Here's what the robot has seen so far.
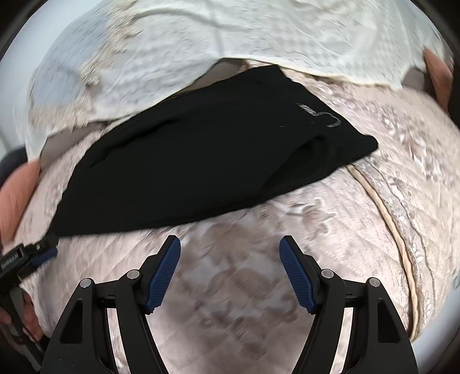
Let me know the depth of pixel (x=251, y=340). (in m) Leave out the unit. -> 0.092
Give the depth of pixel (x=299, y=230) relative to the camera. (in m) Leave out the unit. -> 0.135
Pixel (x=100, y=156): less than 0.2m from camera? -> no
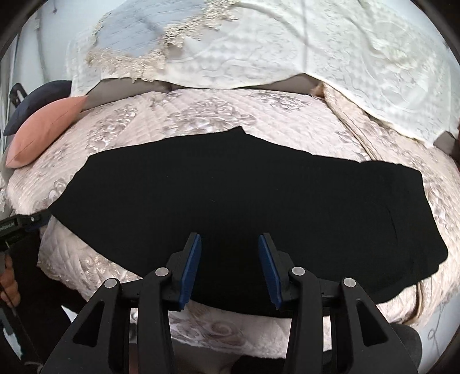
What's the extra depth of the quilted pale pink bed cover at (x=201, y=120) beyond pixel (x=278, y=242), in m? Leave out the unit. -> 0.182
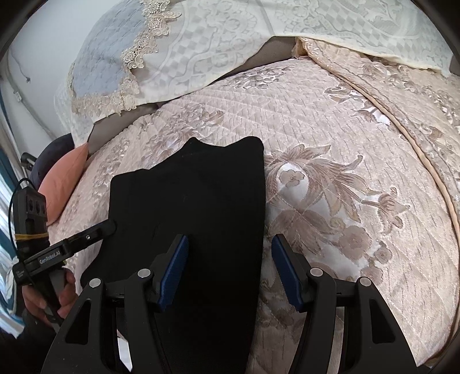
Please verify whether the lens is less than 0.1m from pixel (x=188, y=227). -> no
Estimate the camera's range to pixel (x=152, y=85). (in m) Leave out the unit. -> 0.467
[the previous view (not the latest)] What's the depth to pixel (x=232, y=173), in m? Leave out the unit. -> 0.212
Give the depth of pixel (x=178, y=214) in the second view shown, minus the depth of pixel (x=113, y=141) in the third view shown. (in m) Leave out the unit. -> -0.422
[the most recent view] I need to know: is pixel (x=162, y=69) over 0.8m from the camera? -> no
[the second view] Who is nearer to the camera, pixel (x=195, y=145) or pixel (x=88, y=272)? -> pixel (x=88, y=272)
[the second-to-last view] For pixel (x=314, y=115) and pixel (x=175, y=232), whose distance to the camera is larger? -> pixel (x=314, y=115)
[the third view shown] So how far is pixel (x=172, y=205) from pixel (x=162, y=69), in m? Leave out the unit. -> 0.492
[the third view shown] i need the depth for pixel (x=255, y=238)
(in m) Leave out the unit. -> 0.115
